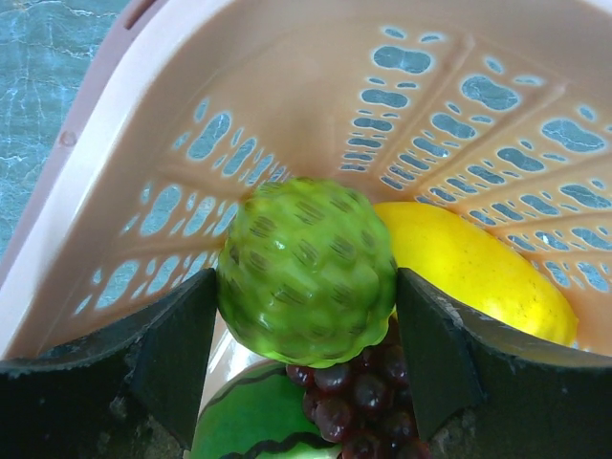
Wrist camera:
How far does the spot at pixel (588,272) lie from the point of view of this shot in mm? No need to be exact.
It's about 151 millimeters away.
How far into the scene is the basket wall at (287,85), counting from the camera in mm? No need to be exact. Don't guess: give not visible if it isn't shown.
Close to 103 millimeters.
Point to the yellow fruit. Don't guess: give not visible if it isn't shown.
(479,273)
